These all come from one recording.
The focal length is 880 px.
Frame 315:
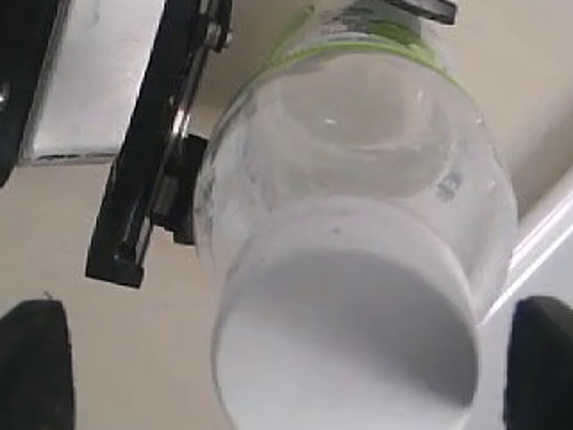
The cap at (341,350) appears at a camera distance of 126mm.
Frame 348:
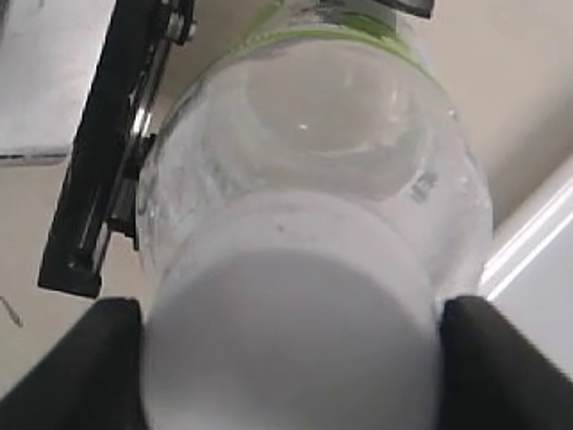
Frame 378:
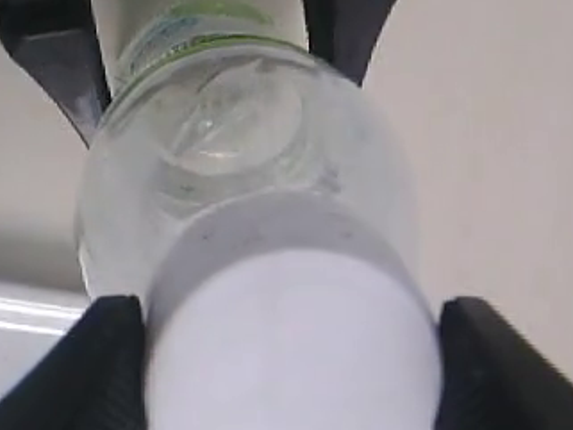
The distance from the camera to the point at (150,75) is 179mm.
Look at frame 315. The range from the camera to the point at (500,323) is 345mm.
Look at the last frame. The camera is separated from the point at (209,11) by 283mm.
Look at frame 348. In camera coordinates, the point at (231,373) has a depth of 96mm.
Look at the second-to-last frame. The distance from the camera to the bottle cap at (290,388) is 103mm.
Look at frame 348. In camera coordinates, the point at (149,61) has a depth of 251mm.
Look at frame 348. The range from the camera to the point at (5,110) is 176mm.
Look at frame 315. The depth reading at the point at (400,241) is 123mm.
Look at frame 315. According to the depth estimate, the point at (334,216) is 126mm from the camera.
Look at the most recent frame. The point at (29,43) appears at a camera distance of 236mm.
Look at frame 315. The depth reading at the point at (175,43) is 264mm.
